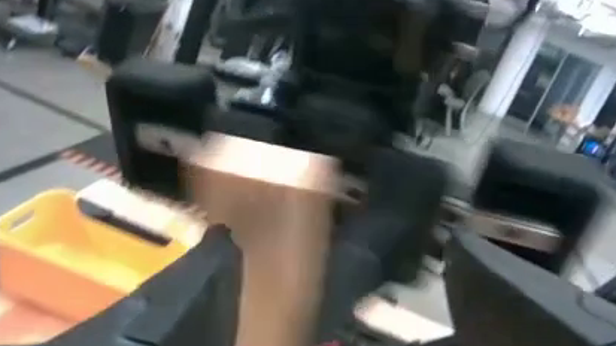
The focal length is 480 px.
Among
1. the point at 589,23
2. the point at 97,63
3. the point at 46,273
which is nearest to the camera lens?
the point at 46,273

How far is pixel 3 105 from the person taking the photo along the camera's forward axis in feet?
9.672

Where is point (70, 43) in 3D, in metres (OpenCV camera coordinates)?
(-2.185, -1.188, 4.369)

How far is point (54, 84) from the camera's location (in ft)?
11.722

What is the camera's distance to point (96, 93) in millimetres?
3721

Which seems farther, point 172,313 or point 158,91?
point 158,91

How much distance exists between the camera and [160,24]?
4.279 metres

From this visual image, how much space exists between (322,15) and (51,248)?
2.002 ft

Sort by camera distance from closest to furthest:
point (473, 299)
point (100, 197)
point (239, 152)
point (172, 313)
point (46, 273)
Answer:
point (172, 313)
point (473, 299)
point (239, 152)
point (46, 273)
point (100, 197)

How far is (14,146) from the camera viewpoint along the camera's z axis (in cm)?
254.0

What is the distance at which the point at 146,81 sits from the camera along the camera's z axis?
0.172 metres

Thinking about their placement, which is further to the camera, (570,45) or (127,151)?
(570,45)

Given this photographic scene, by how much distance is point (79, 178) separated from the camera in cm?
251.5

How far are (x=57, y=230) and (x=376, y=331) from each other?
1.556 ft

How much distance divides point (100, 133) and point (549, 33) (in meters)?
4.372

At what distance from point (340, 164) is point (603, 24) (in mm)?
5607

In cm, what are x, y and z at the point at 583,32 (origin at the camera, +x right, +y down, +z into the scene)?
(275.7, -141.2, 481.3)

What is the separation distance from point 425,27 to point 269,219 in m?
0.083

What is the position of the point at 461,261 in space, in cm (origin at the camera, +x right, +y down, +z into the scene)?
(3.0, 1.7, 9.5)

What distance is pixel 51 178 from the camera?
2.414 meters

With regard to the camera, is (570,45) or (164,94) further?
(570,45)

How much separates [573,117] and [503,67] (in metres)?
0.886

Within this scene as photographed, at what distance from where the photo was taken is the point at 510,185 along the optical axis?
0.576 ft
